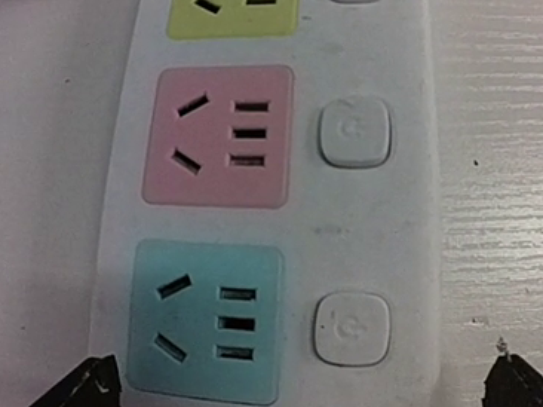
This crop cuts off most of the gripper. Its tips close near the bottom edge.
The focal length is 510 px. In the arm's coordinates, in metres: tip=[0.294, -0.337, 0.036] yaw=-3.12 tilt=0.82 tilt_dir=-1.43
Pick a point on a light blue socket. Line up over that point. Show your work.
Light blue socket: pixel (196, 346)
Spot straight below the gripper: (301, 391)
Error right in the image ≈ -0.023 m
Error up in the image ≈ 0.009 m
Image right, in the arm's axes = (cos(yaw), sin(yaw)) = (cos(-3.12), sin(-3.12)) = (-1.000, -0.022)
Image up, in the arm's axes = (-sin(yaw), cos(yaw)) = (0.022, -1.000)
Move = error right * image right + error up * image up = -0.023 * (-1.000, -0.022) + 0.009 * (0.022, -1.000) = (0.023, -0.008) m
New position = tip + move = (0.294, -0.337) + (0.023, -0.008) = (0.317, -0.345) m
Distance to move = sqrt(0.023^2 + (-0.008)^2) = 0.024 m
Lined up before the move (within 0.02 m)? 0.024 >= 0.02, so no
